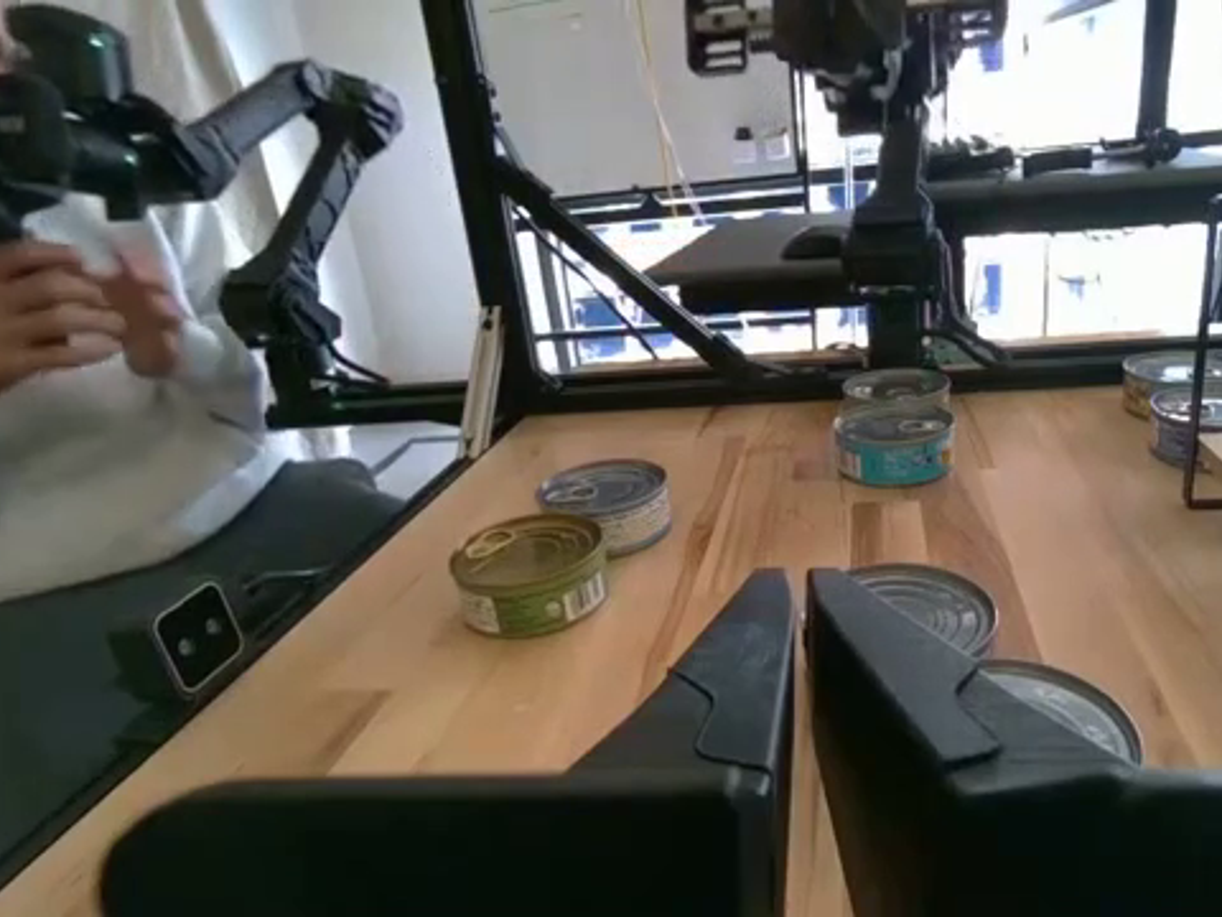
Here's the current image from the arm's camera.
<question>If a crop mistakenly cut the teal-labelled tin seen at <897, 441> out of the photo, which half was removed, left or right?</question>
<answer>Right</answer>
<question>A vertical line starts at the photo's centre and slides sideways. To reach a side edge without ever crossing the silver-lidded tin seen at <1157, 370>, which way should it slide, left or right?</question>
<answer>Left</answer>
